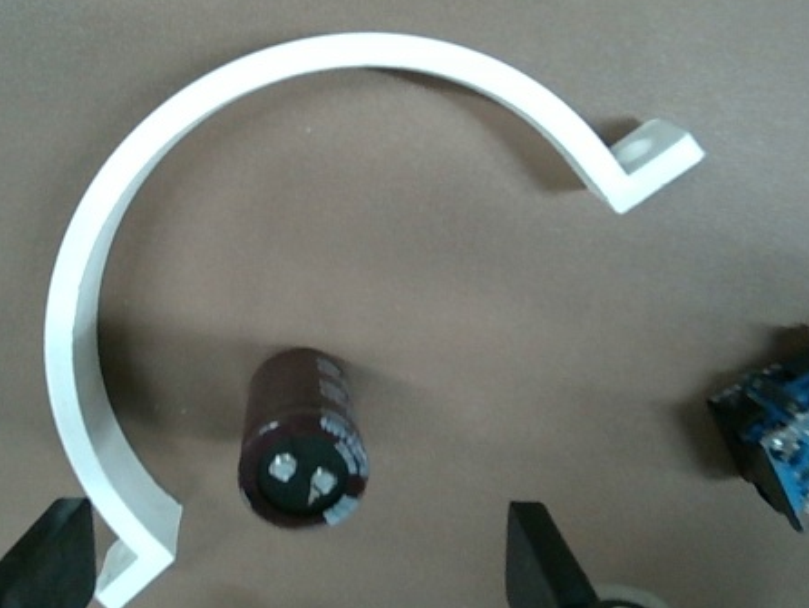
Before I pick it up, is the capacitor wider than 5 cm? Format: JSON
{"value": false}
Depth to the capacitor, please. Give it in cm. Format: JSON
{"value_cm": 15.6}
